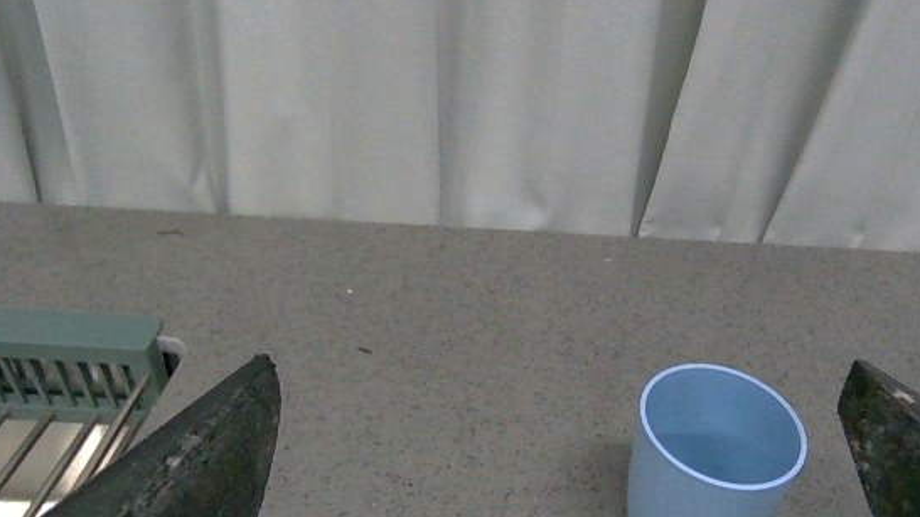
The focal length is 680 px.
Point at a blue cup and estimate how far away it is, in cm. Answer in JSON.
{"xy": [720, 448], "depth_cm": 37.2}
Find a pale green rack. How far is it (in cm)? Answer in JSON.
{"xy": [83, 374], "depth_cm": 47.3}
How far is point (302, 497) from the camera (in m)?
0.395
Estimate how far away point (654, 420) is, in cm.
35.6
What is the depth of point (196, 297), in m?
0.548
